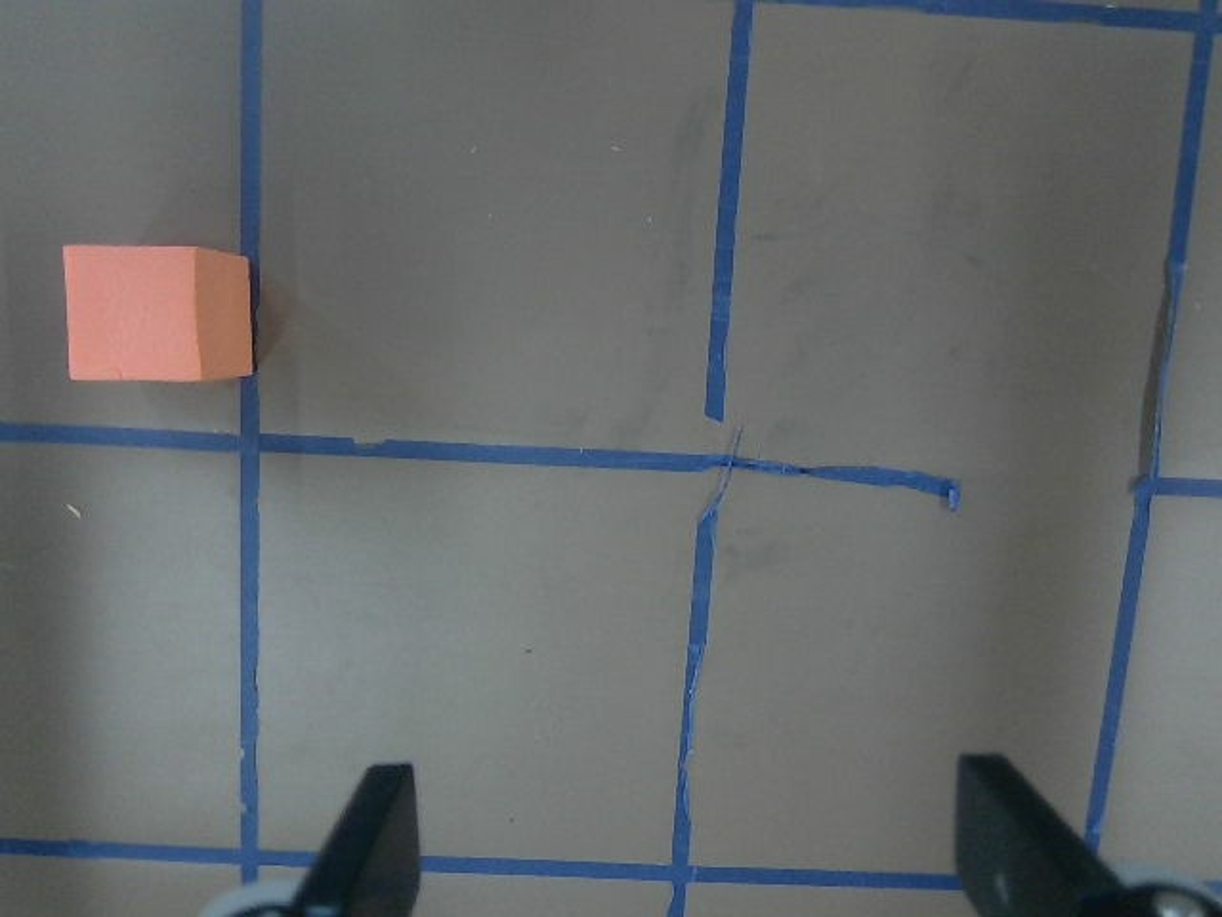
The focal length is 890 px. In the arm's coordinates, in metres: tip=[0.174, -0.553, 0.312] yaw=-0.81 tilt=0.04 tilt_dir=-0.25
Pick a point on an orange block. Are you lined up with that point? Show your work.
Orange block: at (159, 314)
Spot straight below the gripper: (624, 518)
Error right in the picture ≈ -0.211 m
Error up in the picture ≈ 0.109 m
Picture right, in the arm's axes = (cos(yaw), sin(yaw)) = (cos(-0.81), sin(-0.81)) = (0.689, -0.724)
Picture up, in the arm's axes = (-sin(yaw), cos(yaw)) = (0.724, 0.689)
Move = error right * picture right + error up * picture up = -0.211 * (0.689, -0.724) + 0.109 * (0.724, 0.689) = (-0.066, 0.228) m
Goal = tip + move = (0.174, -0.553) + (-0.066, 0.228) = (0.108, -0.325) m
Distance to move = sqrt((-0.066)^2 + 0.228^2) = 0.237 m
Lined up (within 0.02 m)? 0.237 >= 0.02, so no
